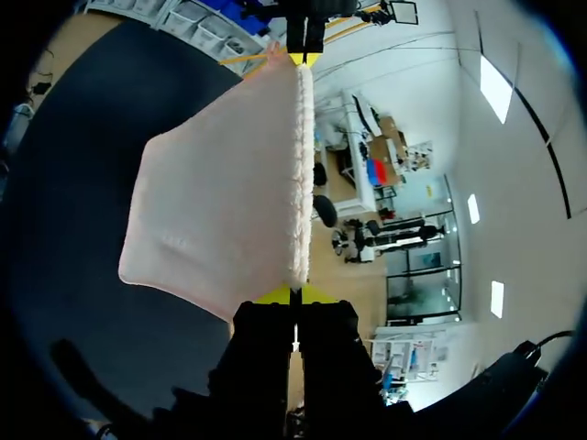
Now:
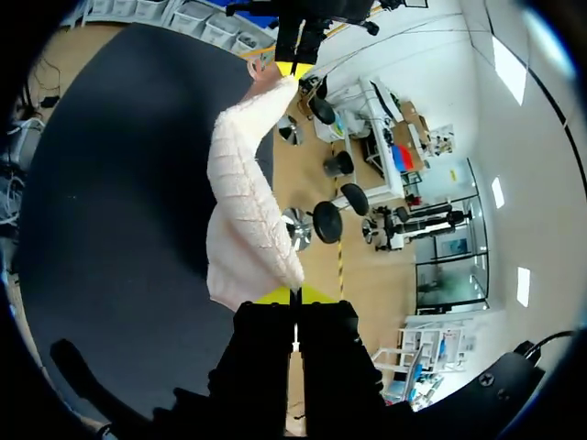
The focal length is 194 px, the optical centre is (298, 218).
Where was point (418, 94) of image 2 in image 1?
[399, 110]
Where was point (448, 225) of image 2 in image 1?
[419, 239]
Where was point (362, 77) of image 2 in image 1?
[345, 90]
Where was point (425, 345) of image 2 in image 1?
[395, 355]
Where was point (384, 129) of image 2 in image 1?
[360, 143]
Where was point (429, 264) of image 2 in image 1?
[401, 277]
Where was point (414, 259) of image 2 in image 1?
[385, 272]
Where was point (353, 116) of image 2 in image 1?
[332, 128]
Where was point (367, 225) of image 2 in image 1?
[337, 237]
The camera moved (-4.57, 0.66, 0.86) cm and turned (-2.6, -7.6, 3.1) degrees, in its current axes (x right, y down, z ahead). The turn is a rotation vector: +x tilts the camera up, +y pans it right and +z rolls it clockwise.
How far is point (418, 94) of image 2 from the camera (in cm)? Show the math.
Same point in image 1: (399, 110)
Lens distortion: too large to triangulate
Estimated depth ≈ 196.3 cm
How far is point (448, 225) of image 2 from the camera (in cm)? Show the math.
Same point in image 1: (419, 239)
Lens distortion: too large to triangulate
Estimated depth ≈ 204.4 cm
